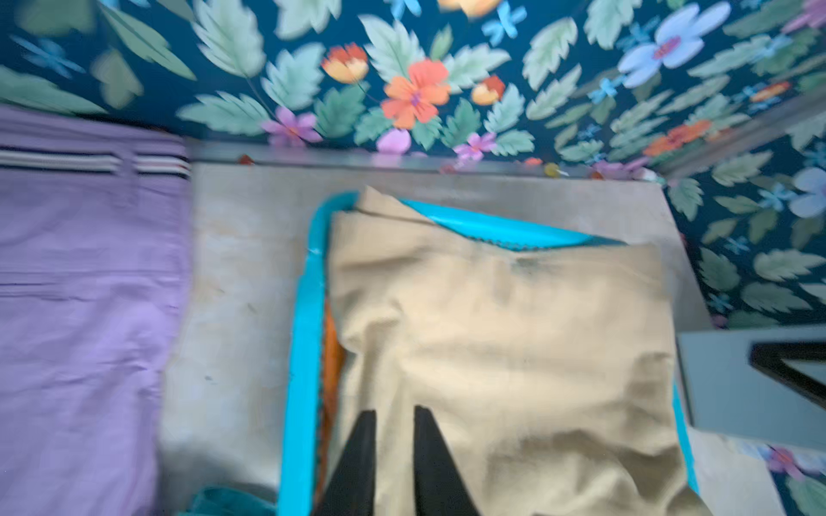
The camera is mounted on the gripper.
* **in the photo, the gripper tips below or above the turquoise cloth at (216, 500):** Above
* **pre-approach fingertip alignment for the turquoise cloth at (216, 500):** 13.2 cm to the left, then 14.6 cm down
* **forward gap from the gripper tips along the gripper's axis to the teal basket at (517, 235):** 17.8 cm
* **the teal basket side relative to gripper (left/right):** Right
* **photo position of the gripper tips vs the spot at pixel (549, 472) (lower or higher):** Higher
